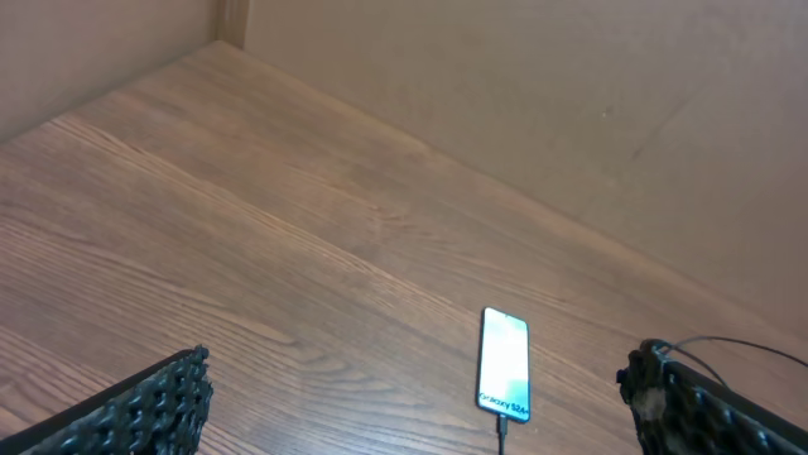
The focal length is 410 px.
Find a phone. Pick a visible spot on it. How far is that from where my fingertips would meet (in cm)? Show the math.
Where the fingertips would meet: at (400, 373), depth ≈ 9.5 cm
Phone: at (503, 379), depth ≈ 56.3 cm
Ahead = object depth - fingertip depth = 56.3 - 9.5 = 46.8 cm
Right of the fingertips ≈ 13.6 cm
Down from the fingertips ≈ 17.5 cm
Straight-line distance = √(ahead² + right² + down²) = √(46.8² + 13.6² + 17.5²) = 51.8 cm
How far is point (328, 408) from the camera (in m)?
0.459
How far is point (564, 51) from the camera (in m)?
0.710
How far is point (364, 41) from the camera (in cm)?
79.0
